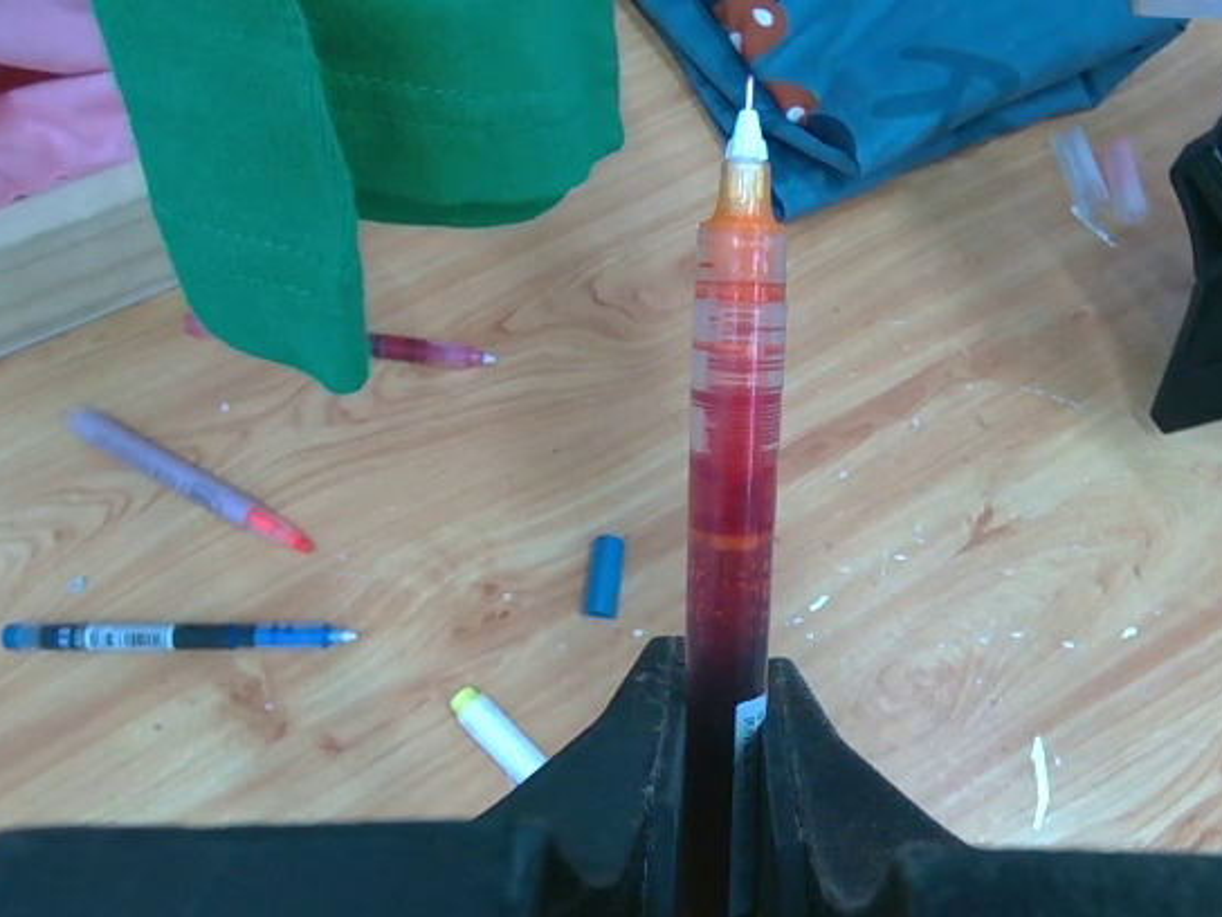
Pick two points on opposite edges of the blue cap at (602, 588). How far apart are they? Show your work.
True span ≈ 3.0 cm
Edges: (599, 617), (608, 536)
Span in the image = √((608 − 599)² + (617 − 536)²) = 81 px
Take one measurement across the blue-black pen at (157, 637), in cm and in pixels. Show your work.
True span ≈ 12.1 cm
Edges: (3, 637), (356, 637)
Span in the image = 356 − 3 = 353 px
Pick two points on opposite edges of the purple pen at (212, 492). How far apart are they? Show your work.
True span ≈ 10.5 cm
Edges: (69, 413), (312, 548)
Span in the image = √((312 − 69)² + (548 − 413)²) = 278 px
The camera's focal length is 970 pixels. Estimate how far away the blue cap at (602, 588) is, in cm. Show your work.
Depth = focal length × true span ÷ span in the image = 970 × 3.0 ÷ 81 = 35.9 cm
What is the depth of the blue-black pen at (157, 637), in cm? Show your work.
Depth = focal length × true span ÷ span in the image = 970 × 12.1 ÷ 353 = 33.2 cm
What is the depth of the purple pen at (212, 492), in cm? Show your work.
Depth = focal length × true span ÷ span in the image = 970 × 10.5 ÷ 278 = 36.6 cm
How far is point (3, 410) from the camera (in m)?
0.365
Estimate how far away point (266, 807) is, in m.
0.336
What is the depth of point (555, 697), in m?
0.356
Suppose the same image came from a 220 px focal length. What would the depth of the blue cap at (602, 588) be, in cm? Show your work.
Depth = focal length × true span ÷ span in the image = 220 × 3.0 ÷ 81 = 8.1 cm
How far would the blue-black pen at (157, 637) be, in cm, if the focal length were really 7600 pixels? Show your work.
Depth = focal length × true span ÷ span in the image = 7600 × 12.1 ÷ 353 = 260.5 cm
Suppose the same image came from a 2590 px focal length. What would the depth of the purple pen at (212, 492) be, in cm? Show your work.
Depth = focal length × true span ÷ span in the image = 2590 × 10.5 ÷ 278 = 97.8 cm
